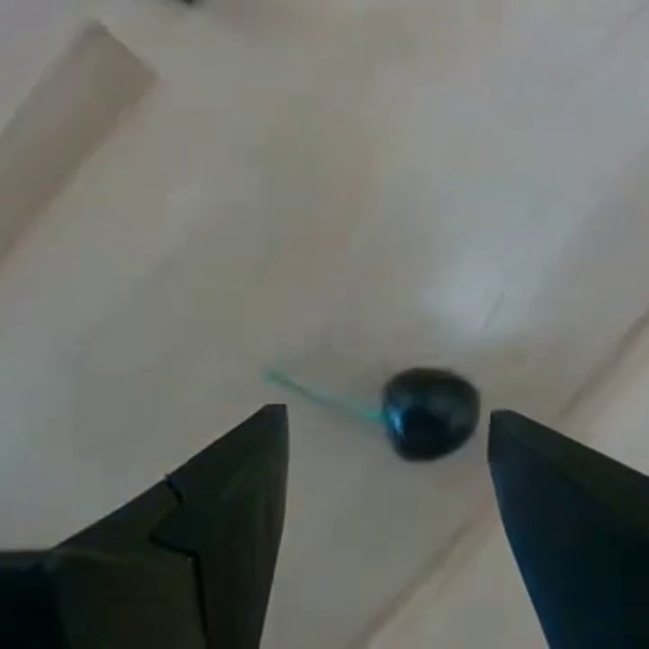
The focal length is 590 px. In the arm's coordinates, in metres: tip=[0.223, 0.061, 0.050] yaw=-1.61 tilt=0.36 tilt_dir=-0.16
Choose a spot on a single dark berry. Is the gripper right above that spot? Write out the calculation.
Single dark berry: pixel (433, 411)
Going straight down, the gripper lands at: (366, 402)
Gap right in the image ≈ 0.014 m
Gap up in the image ≈ 0.000 m
Image right, in the arm's axes = (cos(yaw), sin(yaw)) = (cos(-1.61), sin(-1.61)) = (-0.039, -0.999)
Image up, in the arm's axes = (-sin(yaw), cos(yaw)) = (0.999, -0.039)
Move = gap right * image right + gap up * image up = 0.014 * (-0.039, -0.999) + 0.000 * (0.999, -0.039) = (-0.001, -0.014) m
Goal = tip + move = (0.223, 0.061) + (-0.001, -0.014) = (0.222, 0.047) m
Distance to move = sqrt((-0.001)^2 + (-0.014)^2) = 0.014 m
Lined up (within 0.02 m)? 0.014 < 0.02, so yes
